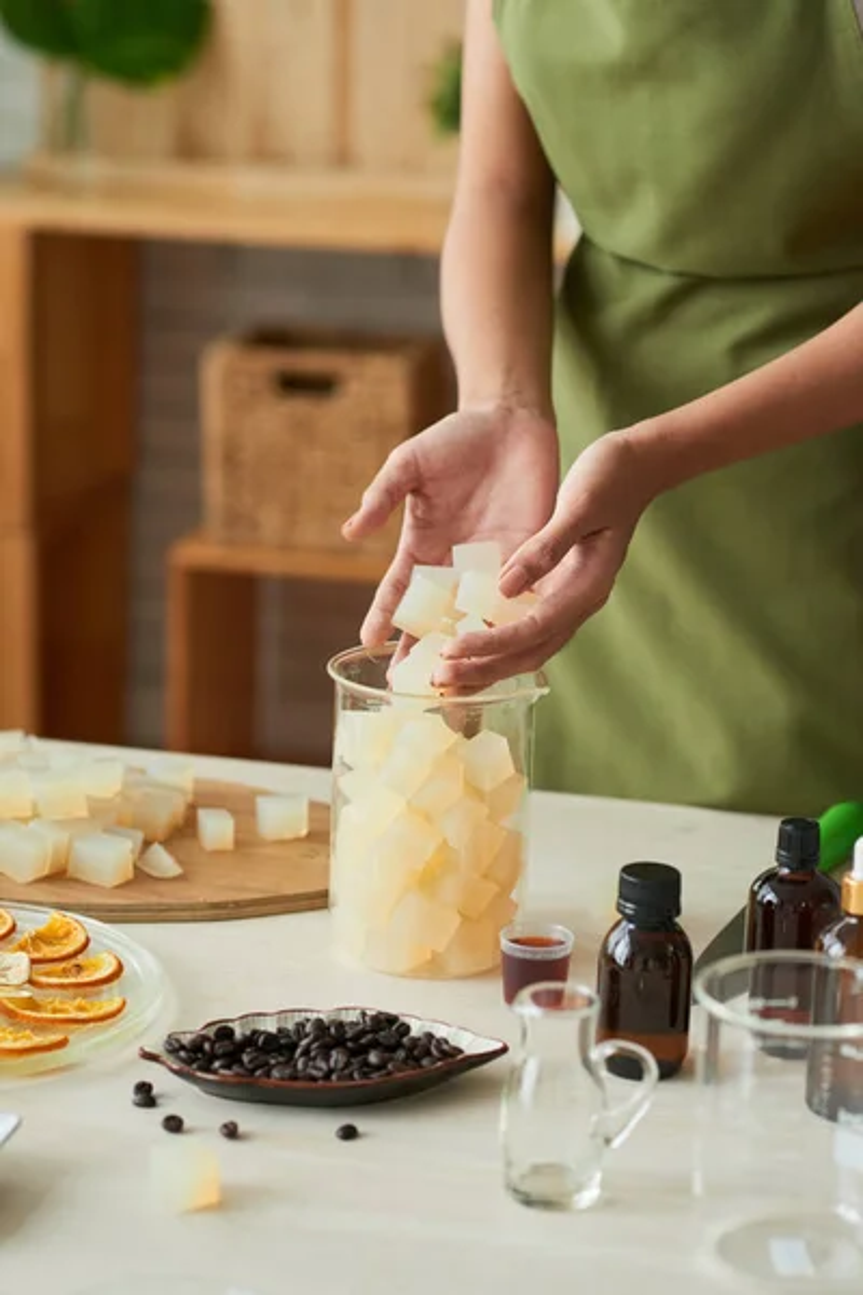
**Question:** Would you mind estimating how wide the amber glass bottle @ <646, 970> is in m? Digits only.
**Answer:** 0.04

**Question:** How long is the dark ceramic bowl physically in m? Digits only.
**Answer:** 0.17

**Question:** From the image, estimate how long the amber glass bottle @ <646, 970> really is. I need it in m. Digits only.
**Answer:** 0.10

